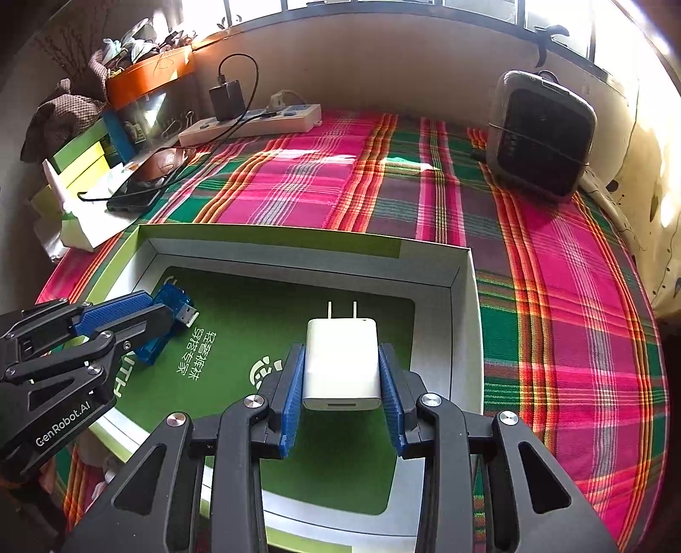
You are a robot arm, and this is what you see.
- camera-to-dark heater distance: 166mm
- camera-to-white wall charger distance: 106mm
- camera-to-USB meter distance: 143mm
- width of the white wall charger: 31mm
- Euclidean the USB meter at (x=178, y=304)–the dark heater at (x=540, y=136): 337mm
